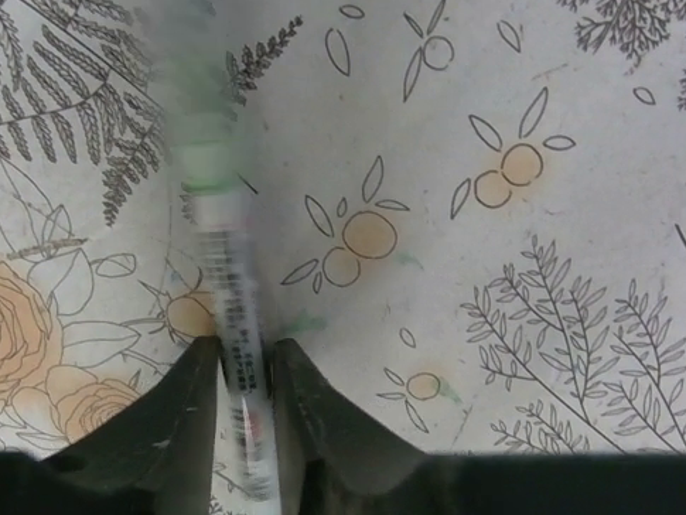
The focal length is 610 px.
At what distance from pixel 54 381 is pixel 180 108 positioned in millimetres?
76

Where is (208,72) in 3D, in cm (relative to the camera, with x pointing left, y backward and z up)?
(2.9, -12.8, 3.9)

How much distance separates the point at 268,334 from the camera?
0.490 feet

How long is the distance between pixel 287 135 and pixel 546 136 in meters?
0.057

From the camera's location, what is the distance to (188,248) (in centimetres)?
14.0

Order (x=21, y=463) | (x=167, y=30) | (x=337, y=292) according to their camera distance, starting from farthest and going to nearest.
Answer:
1. (x=337, y=292)
2. (x=167, y=30)
3. (x=21, y=463)

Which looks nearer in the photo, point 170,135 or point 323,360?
point 170,135

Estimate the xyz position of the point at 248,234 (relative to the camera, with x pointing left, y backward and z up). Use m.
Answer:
(0.022, -0.140, 0.005)

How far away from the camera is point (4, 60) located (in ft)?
0.397

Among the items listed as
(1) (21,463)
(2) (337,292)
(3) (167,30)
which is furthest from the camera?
(2) (337,292)

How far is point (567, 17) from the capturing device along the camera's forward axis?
135mm

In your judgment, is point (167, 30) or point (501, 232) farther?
point (501, 232)

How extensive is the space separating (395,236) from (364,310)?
20mm

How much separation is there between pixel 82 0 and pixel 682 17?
0.406ft

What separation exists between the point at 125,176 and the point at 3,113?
0.029 metres

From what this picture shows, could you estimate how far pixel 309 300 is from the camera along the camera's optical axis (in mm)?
148

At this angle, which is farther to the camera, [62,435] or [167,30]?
[62,435]

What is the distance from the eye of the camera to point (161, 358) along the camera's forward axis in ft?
0.484

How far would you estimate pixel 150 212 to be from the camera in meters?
0.136

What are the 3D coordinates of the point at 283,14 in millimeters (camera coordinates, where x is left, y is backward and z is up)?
(13, -127, 50)

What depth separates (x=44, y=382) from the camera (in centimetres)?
14.5

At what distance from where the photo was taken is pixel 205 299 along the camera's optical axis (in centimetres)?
14.4
